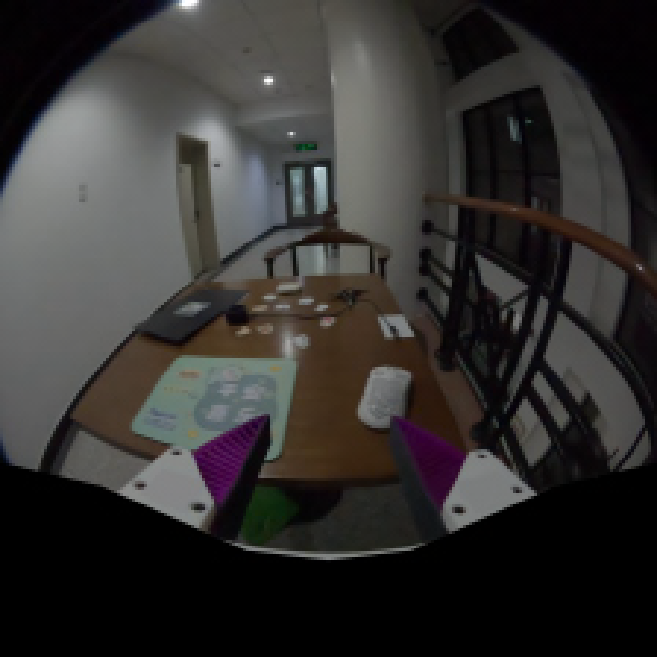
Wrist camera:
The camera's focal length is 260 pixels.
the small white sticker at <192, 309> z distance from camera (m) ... 0.652
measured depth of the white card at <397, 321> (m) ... 0.580
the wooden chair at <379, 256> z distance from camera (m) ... 1.134
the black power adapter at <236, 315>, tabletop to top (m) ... 0.027
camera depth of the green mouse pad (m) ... 0.364
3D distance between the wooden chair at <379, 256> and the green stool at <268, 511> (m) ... 1.132
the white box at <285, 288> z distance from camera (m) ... 0.745
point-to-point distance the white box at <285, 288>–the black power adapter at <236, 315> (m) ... 0.205
